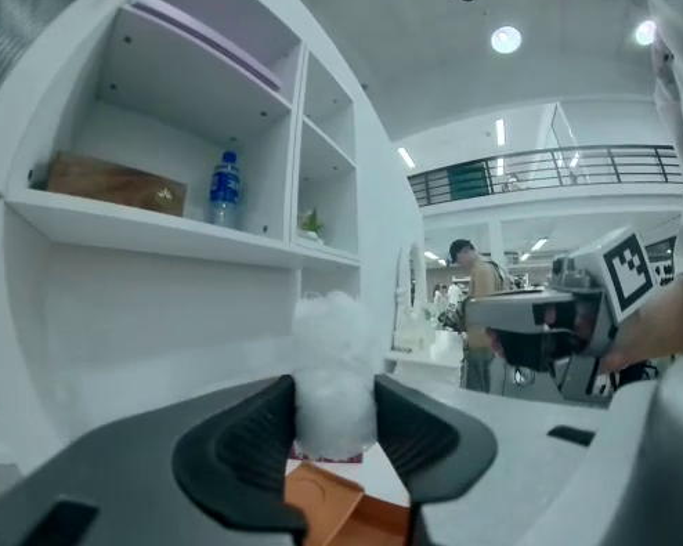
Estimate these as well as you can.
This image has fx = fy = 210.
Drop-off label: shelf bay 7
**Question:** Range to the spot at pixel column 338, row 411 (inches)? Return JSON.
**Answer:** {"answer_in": 3.1}

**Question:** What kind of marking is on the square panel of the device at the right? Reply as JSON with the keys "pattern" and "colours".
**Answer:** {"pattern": "blocky square fiducial marker", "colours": ["black", "white"]}

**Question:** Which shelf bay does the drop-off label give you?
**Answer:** Shelf bay 7

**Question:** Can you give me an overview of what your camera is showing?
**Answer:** My two dark gripper fingers are holding something white and fluffy above an open orange container on a pale surface. To the left is a white shelving unit with a few items on it, and to the right is another gripper-like device with a person's arm beside it. In the background, someone in a dark cap stands in a large bright room with a railed upper level.

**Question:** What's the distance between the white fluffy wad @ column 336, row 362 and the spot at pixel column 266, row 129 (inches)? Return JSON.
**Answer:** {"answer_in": 21.4}

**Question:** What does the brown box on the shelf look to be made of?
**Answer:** It looks like it's made of wood.

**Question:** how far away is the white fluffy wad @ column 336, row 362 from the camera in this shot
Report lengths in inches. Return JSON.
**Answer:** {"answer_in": 3.5}

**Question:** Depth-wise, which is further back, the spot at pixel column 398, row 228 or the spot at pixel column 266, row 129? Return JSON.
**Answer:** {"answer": "spot at pixel column 398, row 228"}

